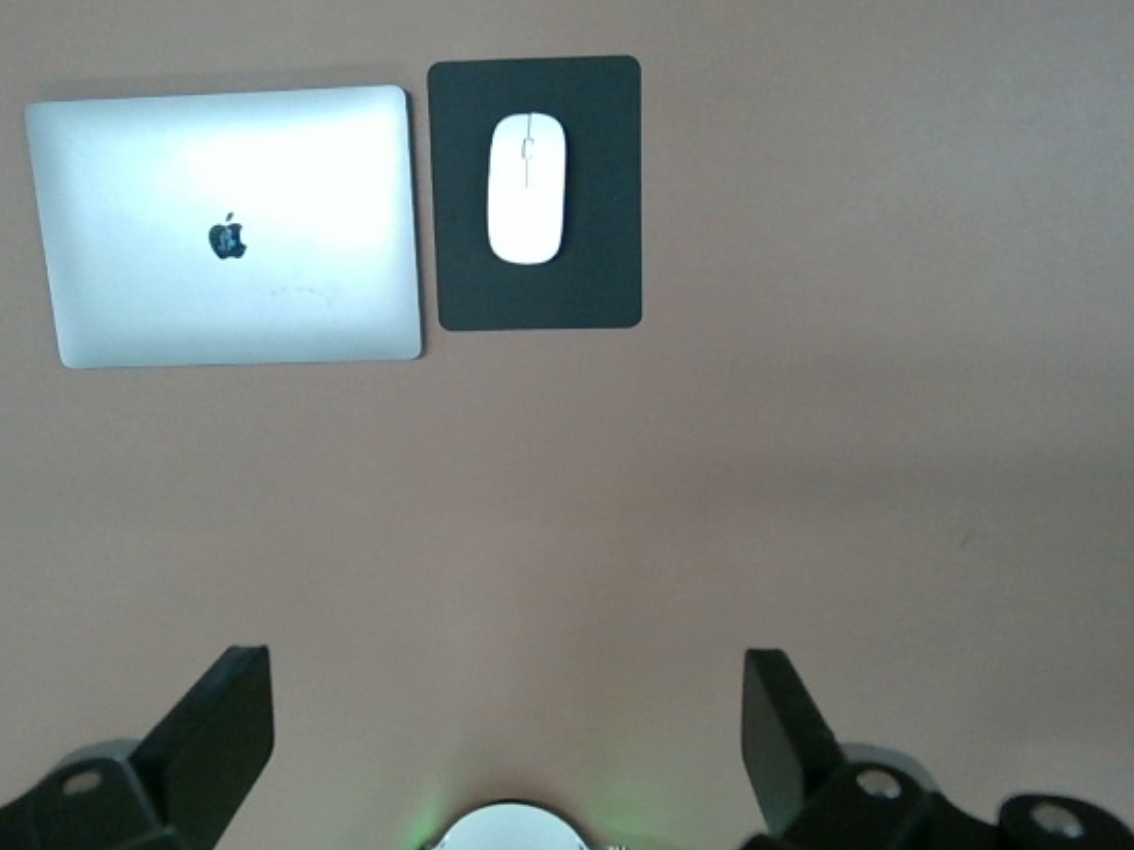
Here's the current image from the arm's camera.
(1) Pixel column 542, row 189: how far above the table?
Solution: 2 cm
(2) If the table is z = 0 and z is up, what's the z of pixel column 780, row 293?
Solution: 0 cm
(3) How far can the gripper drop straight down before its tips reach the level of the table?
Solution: 50 cm
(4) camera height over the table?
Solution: 65 cm
